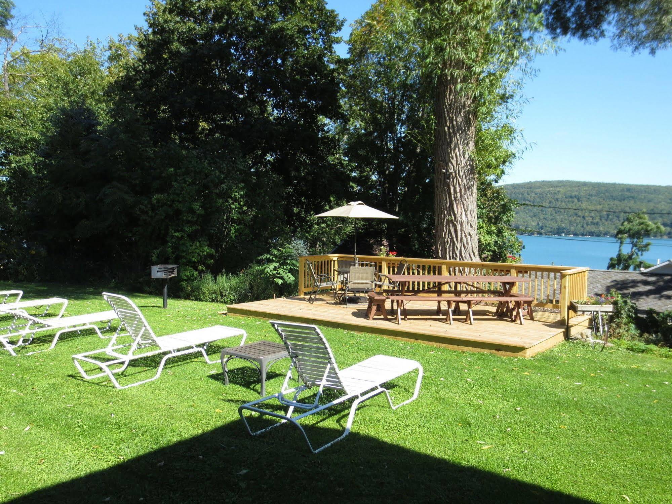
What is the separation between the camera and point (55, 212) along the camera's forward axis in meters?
15.9

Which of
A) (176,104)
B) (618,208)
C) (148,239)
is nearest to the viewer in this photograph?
(148,239)

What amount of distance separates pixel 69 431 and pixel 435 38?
40.6ft

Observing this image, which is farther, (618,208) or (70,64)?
(618,208)

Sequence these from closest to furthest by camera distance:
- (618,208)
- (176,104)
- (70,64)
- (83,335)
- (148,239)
(83,335)
(148,239)
(176,104)
(70,64)
(618,208)

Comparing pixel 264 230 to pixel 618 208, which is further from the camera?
pixel 618 208

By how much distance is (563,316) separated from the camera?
875 centimetres

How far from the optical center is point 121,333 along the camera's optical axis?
789cm

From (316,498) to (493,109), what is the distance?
44.5 feet

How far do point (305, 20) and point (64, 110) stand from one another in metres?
8.75

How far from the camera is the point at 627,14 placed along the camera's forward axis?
10.9 metres

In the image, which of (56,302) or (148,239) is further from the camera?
(148,239)

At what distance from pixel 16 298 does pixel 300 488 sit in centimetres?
1108

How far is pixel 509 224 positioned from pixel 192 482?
56.6 ft

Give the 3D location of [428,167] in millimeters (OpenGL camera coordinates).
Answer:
(3333, 3019, -18609)

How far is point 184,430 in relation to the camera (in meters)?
4.18

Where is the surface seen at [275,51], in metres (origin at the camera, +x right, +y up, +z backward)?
(-2.18, 7.19, -18.55)

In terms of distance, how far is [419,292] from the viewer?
382 inches

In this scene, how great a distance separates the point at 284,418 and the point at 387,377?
1116 mm

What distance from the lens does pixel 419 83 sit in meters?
17.9

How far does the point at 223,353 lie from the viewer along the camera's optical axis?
216 inches

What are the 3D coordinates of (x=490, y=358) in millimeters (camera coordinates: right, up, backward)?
(2061, -1428, -6918)

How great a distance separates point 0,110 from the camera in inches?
849
